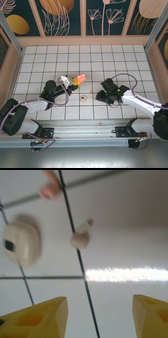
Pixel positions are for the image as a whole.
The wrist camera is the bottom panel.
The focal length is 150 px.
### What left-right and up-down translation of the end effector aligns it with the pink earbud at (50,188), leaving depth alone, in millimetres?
47 millimeters left and 60 millimeters up

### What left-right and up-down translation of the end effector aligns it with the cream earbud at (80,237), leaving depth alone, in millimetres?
19 millimeters left and 13 millimeters up

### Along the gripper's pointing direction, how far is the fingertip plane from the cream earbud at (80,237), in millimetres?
76 millimeters

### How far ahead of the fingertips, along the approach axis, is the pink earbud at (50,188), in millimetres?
88 millimeters

